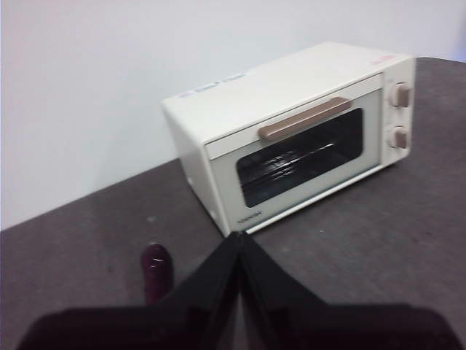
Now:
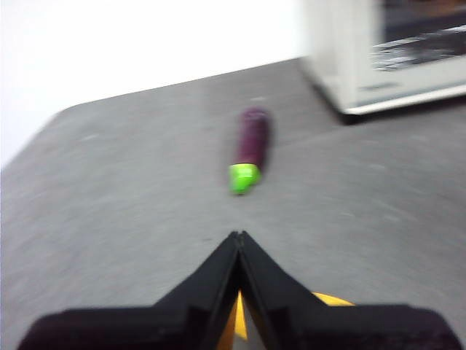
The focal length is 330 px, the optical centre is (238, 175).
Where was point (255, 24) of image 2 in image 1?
[133, 140]
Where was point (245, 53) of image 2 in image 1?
[128, 165]
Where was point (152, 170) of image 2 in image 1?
hidden
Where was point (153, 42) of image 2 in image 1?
[32, 175]
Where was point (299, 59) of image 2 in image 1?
[179, 161]
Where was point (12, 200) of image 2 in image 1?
out of view
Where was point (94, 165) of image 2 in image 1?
out of view
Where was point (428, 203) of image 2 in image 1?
hidden
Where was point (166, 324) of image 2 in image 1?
on the gripper
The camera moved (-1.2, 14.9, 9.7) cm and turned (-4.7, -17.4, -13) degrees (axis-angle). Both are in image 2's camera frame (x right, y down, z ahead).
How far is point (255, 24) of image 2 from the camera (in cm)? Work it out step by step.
In image 1: (133, 140)
Lens distortion: small
Without the rotation = (133, 140) rotated by (4.7, 17.4, 13) degrees = (248, 103)
Shift in y = 103 - 24 = 79 px
Pixels from centre = 103 - 175 = -72 px
Depth = (focal length · move down - pixels from centre · move ahead) / shift = (330 · 14.9 - (-72) · 9.7) / 79 = (4917 - (-698.4)) / 79 = 5615.4 / 79 = 71.1 cm
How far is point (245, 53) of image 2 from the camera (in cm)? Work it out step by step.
In image 1: (128, 165)
Lens distortion: small
Without the rotation = (128, 165) rotated by (4.7, 17.4, 13) degrees = (239, 127)
Shift in y = 127 - 53 = 74 px
Pixels from centre = 127 - 175 = -48 px
Depth = (focal length · move down - pixels from centre · move ahead) / shift = (330 · 14.9 - (-48) · 9.7) / 74 = (4917 - (-465.6)) / 74 = 5382.6 / 74 = 72.7 cm
